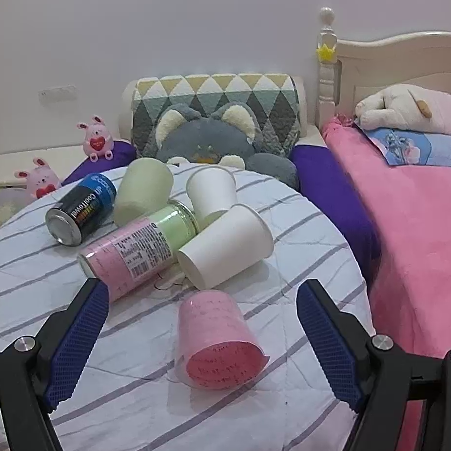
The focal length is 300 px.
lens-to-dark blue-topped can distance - 15.3 inches
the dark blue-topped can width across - 2.6 inches
